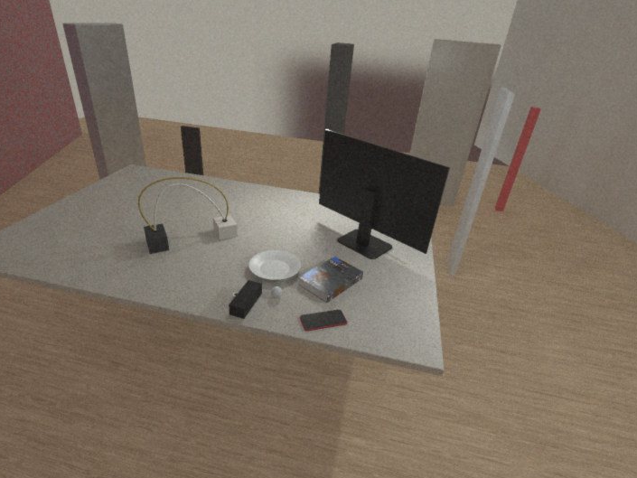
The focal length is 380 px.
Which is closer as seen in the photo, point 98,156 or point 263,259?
point 263,259

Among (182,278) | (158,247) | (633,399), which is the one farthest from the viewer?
(633,399)

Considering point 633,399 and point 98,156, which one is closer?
point 633,399

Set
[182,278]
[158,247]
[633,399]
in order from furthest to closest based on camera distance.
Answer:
1. [633,399]
2. [158,247]
3. [182,278]

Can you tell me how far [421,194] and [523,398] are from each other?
1.30 m

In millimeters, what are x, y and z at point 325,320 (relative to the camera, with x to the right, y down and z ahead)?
(26, 279, 1291)

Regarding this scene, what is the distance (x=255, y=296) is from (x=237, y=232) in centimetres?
47.9

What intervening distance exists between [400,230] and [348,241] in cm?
26.7

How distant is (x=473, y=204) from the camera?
2580 millimetres

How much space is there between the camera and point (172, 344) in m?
2.08

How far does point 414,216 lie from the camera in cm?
152.4

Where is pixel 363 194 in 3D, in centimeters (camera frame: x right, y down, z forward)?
(19.6, -19.2, 163.0)

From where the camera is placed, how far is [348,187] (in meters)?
1.71

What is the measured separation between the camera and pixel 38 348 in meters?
1.98

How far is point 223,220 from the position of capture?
171.4 centimetres

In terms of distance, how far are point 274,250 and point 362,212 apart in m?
0.42

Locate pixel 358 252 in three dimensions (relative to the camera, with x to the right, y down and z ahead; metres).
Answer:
(0.179, 0.060, 1.691)

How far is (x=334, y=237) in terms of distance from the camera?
1800 millimetres

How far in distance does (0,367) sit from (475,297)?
9.348 feet

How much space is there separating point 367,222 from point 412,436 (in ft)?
3.31

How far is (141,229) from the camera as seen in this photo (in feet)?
5.66

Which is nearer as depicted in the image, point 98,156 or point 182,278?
point 182,278

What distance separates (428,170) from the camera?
1.42m
